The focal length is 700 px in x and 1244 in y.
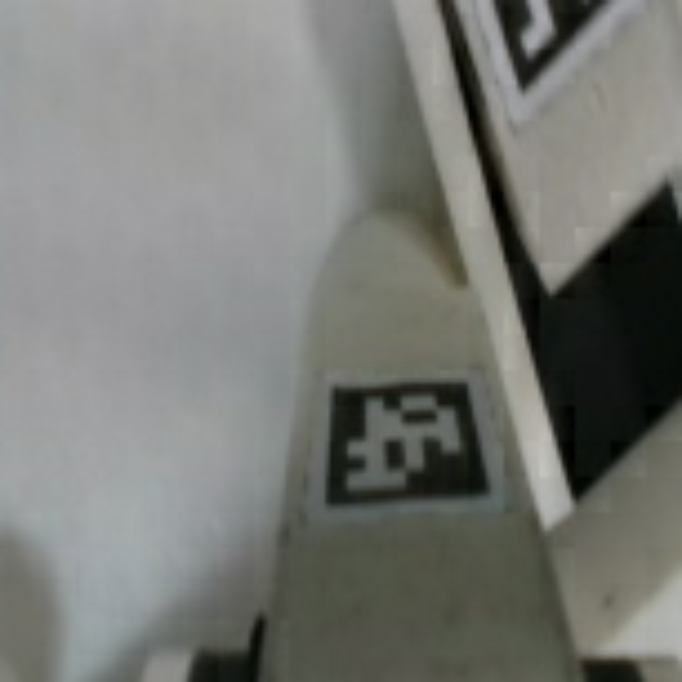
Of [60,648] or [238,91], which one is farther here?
[60,648]

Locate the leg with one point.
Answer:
(421, 461)

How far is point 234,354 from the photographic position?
0.518ft

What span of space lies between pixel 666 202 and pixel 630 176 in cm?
3.6

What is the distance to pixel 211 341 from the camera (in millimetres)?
157

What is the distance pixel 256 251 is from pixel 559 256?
64mm

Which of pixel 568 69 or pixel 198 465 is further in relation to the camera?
pixel 198 465

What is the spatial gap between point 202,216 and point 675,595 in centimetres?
10.6

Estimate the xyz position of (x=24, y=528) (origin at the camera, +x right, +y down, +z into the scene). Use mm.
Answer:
(-73, 24, 166)

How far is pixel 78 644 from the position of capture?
171 mm

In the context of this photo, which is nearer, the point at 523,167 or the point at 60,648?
the point at 523,167

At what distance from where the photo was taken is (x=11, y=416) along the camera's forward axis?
0.161m

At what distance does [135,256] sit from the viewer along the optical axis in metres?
0.154

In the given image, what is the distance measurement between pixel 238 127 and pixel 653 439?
0.103 meters

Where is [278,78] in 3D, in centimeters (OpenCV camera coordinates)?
(-1.3, -3.1, 14.6)

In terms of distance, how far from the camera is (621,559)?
5.88 inches

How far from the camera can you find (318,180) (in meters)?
0.150

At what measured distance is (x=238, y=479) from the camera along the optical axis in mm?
163
